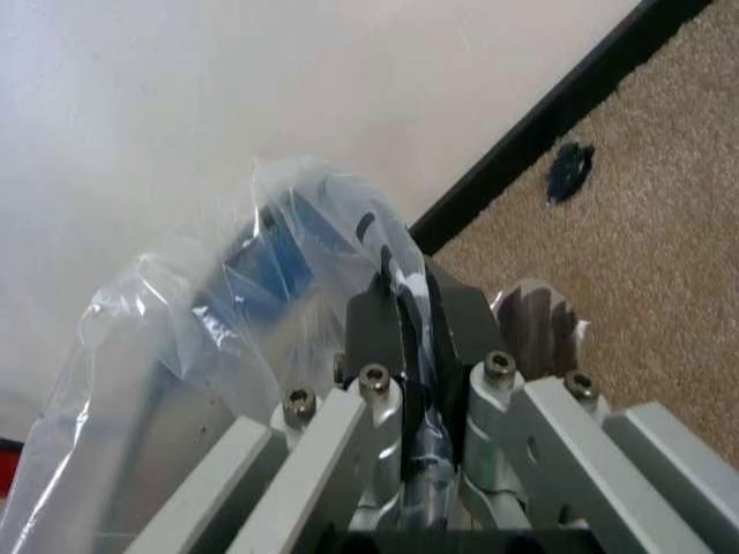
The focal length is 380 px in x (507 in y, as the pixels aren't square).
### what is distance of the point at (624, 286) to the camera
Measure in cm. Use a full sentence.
As far as I can tell, the point at (624, 286) is 34.3 centimetres from the camera.

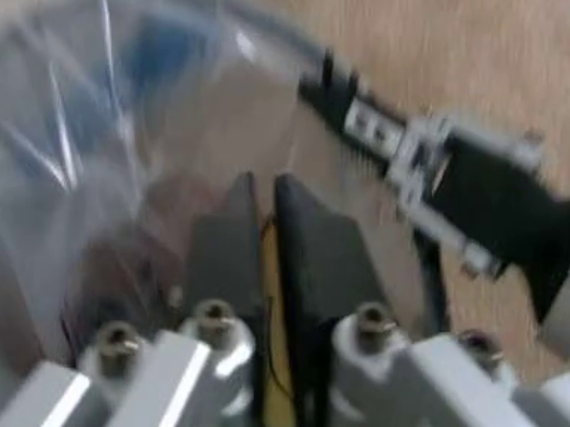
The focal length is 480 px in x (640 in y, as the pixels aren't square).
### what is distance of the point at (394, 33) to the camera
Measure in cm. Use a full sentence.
As far as I can tell, the point at (394, 33) is 70.1 centimetres from the camera.

